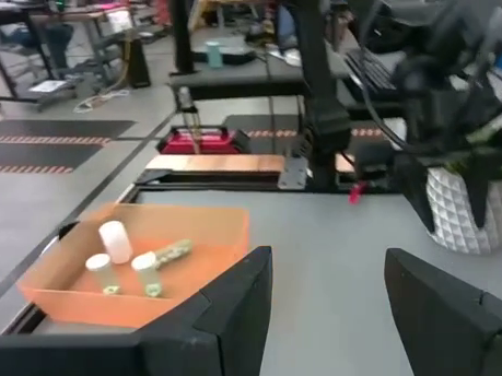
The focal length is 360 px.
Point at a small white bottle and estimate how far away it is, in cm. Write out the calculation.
Position in the image: (112, 231)
Opposite edges: (108, 221), (124, 262)
Apparent size = √((124 − 108)² + (262 − 221)²) = 44 px
Actual size ≈ 6.8 cm
Distance = focal length × actual size ÷ apparent size = 360 × 6.8 ÷ 44 = 55.6 cm
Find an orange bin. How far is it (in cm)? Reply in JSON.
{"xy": [66, 278], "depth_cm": 49.1}
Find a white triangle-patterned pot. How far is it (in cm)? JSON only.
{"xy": [459, 235], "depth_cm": 52.2}
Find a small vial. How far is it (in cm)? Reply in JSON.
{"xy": [100, 266], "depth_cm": 45.6}
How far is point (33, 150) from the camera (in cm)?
280.3
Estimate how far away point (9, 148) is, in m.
2.847
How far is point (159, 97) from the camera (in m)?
3.774
